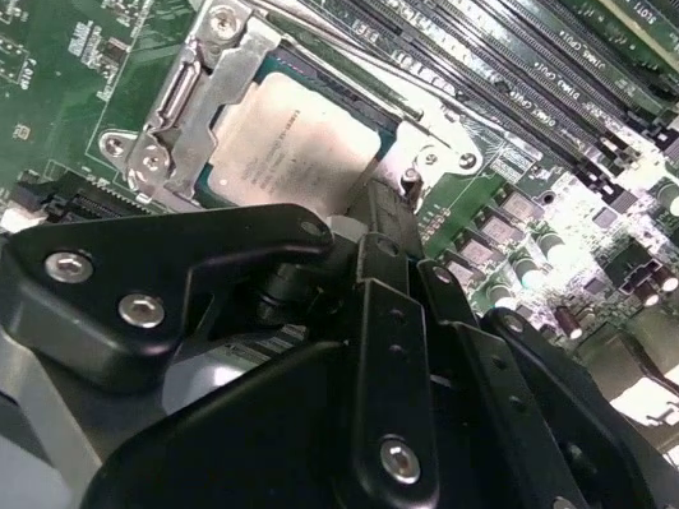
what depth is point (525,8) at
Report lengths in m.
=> It's 0.134 m away.
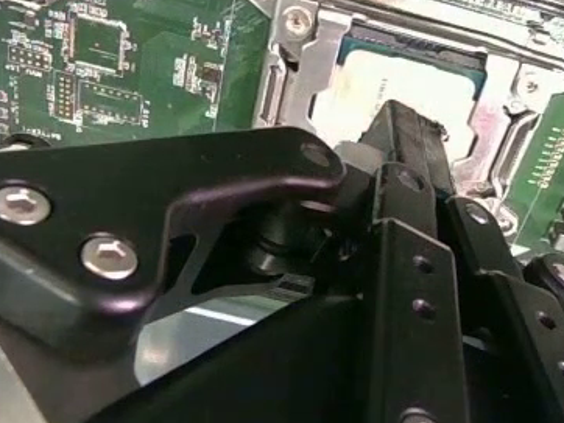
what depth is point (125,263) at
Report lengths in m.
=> It's 0.074 m away.
